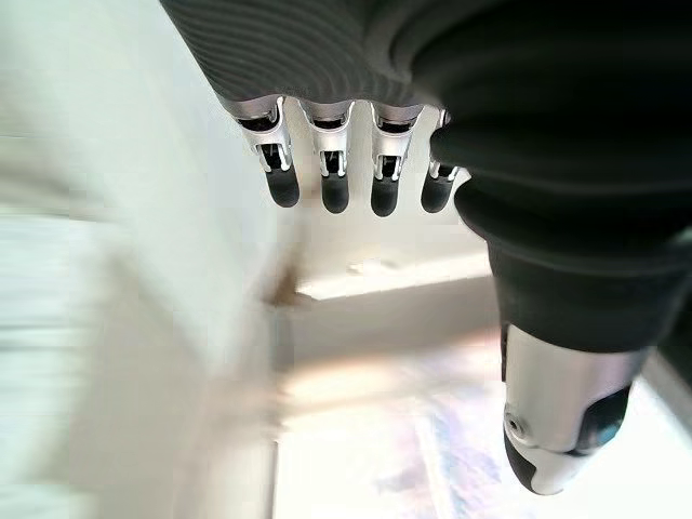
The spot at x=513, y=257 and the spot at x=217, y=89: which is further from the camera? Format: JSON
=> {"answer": "spot at x=217, y=89"}
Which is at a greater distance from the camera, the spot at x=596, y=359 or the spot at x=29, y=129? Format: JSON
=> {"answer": "spot at x=29, y=129"}
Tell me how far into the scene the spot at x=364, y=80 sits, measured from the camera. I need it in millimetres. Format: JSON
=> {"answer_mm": 72}
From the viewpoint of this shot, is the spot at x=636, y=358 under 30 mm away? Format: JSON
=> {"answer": false}
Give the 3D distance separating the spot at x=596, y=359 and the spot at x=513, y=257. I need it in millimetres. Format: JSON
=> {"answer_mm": 27}
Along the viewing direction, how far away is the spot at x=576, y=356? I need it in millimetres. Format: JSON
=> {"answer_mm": 70}
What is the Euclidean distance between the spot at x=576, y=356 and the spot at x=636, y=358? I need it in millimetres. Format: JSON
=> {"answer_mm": 11}
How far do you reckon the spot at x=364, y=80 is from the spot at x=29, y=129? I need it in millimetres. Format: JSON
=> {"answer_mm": 219}
